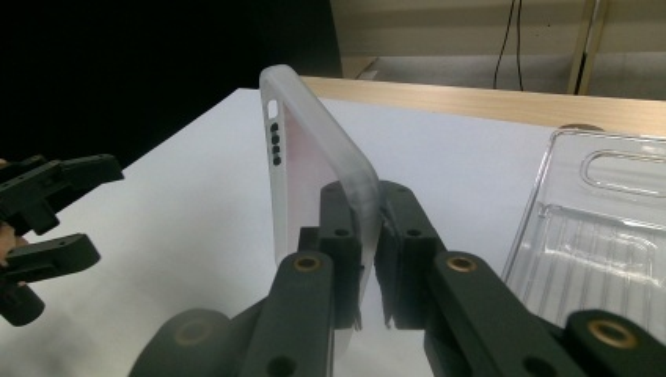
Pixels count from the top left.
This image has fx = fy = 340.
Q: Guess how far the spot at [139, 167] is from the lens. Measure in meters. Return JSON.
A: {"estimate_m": 0.520}
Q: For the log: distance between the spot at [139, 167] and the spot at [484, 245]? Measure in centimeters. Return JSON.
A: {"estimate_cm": 49.2}
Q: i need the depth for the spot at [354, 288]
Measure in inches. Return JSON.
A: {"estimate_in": 3.1}
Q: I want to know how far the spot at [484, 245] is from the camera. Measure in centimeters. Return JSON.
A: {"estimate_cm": 26.6}
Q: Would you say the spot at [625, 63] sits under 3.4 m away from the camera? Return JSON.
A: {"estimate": true}
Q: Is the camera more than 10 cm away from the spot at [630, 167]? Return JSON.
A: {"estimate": true}
